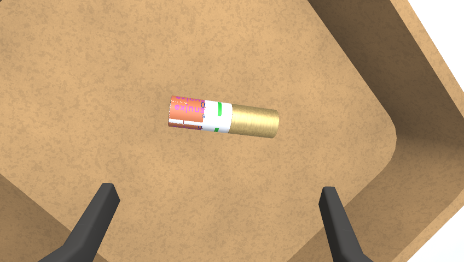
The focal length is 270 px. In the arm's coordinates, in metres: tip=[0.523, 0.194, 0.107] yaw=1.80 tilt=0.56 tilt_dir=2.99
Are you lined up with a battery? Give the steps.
Battery: at (222, 117)
Spot straight below the gripper: (201, 152)
Error right in the picture ≈ 0.012 m
Error up in the picture ≈ 0.024 m
Picture right, in the arm's axes = (cos(yaw), sin(yaw)) = (cos(1.80), sin(1.80)) = (-0.227, 0.974)
Picture up, in the arm's axes = (-sin(yaw), cos(yaw)) = (-0.974, -0.227)
Move = error right × picture right + error up × picture up = 0.012 × (-0.227, 0.974) + 0.024 × (-0.974, -0.227) = (-0.026, 0.006) m
New position = tip + move = (0.523, 0.194) + (-0.026, 0.006) = (0.497, 0.200) m
Length of the move = √((-0.026)² + 0.006²) = 0.027 m
Lined up (within 0.02 m)? 0.027 ≥ 0.02, so no
